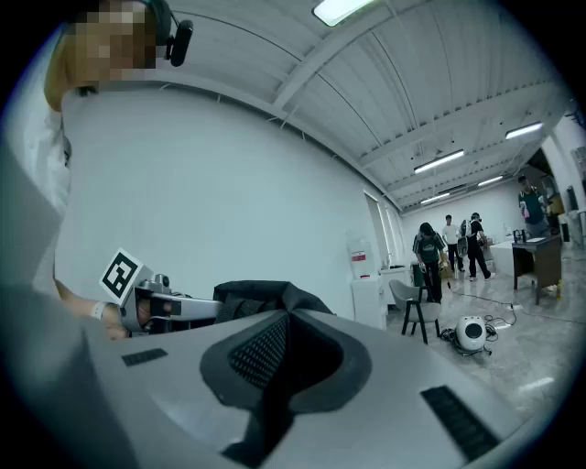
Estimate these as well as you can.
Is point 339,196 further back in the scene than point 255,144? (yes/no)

yes

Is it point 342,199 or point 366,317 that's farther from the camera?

The farther one is point 342,199.

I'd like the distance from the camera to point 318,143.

The camera is 1.9 metres from point 318,143.

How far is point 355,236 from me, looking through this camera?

It's about 1.5 metres away.

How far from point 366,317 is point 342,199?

That's roughly 1.5 metres.

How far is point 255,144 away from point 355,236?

I'd say 1.4 metres.

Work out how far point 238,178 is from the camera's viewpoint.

Its depth is about 0.9 metres.

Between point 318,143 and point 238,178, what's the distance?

They're about 1.6 metres apart.

